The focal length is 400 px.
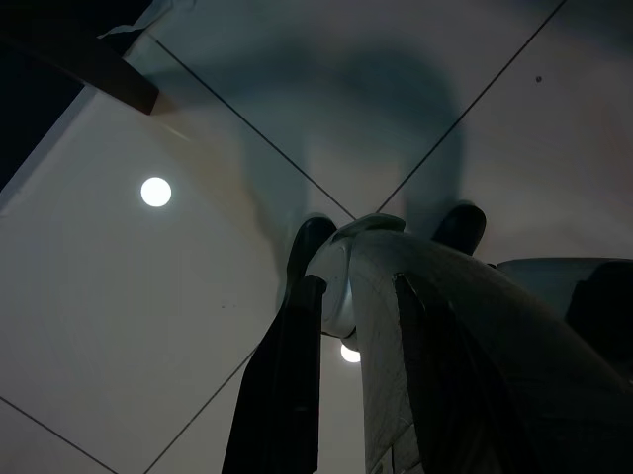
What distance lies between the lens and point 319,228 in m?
0.602

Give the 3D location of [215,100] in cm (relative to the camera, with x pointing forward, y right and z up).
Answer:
(58.2, -15.7, 19.9)

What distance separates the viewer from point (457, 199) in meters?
0.626

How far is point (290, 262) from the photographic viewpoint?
617 mm

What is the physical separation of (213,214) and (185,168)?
0.080m

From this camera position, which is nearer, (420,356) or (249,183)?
(420,356)

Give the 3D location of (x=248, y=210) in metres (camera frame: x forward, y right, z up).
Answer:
(0.612, -0.112, 0.038)

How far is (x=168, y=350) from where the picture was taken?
62.9 cm

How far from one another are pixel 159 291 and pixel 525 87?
0.650 metres

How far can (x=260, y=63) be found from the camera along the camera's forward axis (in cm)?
57.7

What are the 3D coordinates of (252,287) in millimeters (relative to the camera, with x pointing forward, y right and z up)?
(630, -110, -82)

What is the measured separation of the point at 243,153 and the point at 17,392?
51.2 cm

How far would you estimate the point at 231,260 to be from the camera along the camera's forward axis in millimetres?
621

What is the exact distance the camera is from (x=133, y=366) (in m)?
0.628

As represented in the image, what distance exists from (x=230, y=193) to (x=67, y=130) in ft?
0.805

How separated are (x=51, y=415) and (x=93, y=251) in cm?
27.4

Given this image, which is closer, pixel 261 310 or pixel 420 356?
pixel 420 356

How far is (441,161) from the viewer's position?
61.3 centimetres

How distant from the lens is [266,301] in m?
0.635

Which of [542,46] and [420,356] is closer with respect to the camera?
[420,356]

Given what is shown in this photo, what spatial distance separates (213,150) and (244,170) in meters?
0.055
